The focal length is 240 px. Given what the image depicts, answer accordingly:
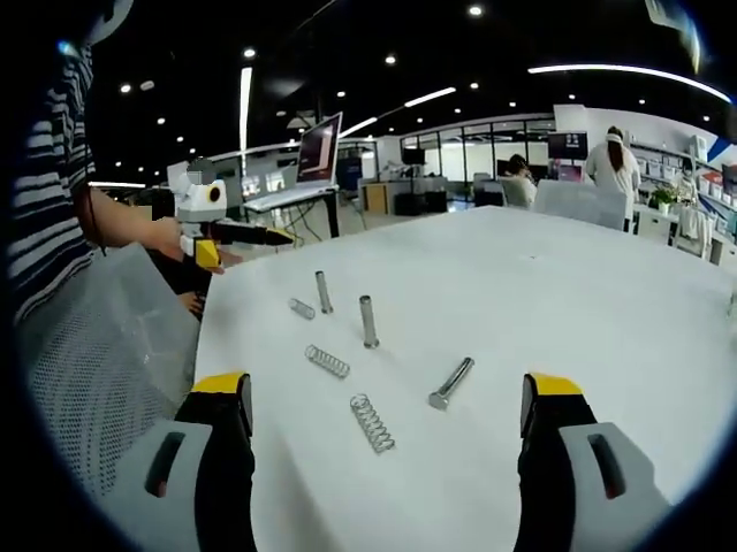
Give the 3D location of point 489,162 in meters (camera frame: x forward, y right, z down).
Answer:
(4.690, 2.494, -2.474)

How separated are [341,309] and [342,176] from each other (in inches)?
217.93

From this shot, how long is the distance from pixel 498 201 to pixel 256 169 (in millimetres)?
5220

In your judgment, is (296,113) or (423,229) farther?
(296,113)

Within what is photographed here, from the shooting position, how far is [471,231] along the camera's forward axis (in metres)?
0.672

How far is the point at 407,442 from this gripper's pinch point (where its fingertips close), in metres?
0.063

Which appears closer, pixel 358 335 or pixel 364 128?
pixel 358 335

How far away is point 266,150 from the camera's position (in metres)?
4.694

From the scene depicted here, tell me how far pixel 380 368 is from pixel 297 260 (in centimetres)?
42.6

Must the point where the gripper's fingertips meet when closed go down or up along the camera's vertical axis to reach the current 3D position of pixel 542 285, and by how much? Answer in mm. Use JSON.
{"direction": "up", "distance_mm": 41}

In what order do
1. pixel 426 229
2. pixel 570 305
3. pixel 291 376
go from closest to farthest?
pixel 291 376
pixel 570 305
pixel 426 229

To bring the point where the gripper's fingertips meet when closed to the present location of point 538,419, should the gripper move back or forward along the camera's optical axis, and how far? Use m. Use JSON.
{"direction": "back", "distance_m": 0.065}

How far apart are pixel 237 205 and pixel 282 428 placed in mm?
5621

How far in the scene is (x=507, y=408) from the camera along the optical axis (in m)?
0.151

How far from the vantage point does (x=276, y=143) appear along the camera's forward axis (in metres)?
4.934

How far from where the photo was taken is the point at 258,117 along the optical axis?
3743mm

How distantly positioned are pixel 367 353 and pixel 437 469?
141 mm

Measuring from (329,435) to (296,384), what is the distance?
0.068 meters

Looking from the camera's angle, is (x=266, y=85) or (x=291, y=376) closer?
(x=291, y=376)

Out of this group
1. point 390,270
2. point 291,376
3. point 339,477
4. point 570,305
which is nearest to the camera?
point 339,477

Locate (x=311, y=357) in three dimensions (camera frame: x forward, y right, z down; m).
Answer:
(0.241, -0.071, 0.090)

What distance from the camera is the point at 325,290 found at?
314 mm

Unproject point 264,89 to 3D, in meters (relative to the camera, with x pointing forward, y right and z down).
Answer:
(2.833, -1.885, -3.022)

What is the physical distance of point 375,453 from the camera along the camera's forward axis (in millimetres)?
135

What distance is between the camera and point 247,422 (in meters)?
0.077

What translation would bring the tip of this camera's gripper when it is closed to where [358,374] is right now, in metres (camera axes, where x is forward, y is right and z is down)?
(0.089, -0.023, 0.034)

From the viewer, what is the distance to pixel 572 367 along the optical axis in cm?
16.7
